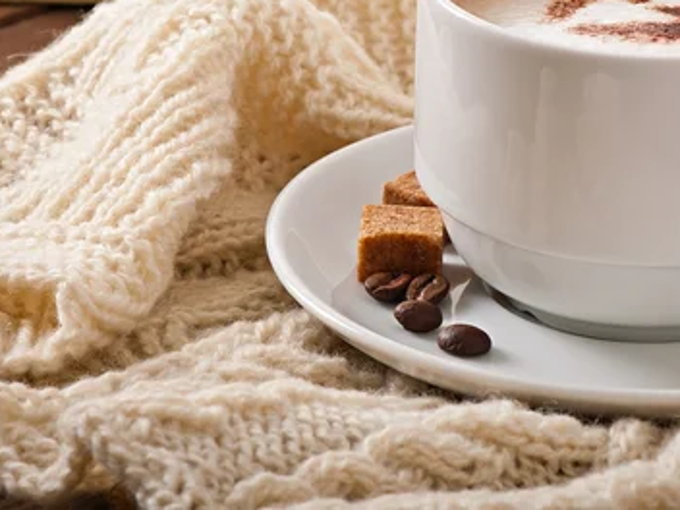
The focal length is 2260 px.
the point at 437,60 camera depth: 42.6 centimetres
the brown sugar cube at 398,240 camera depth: 45.0 centimetres
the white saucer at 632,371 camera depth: 42.3 centimetres
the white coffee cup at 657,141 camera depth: 40.3 centimetres
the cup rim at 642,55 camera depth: 39.9 centimetres
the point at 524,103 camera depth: 41.0 centimetres
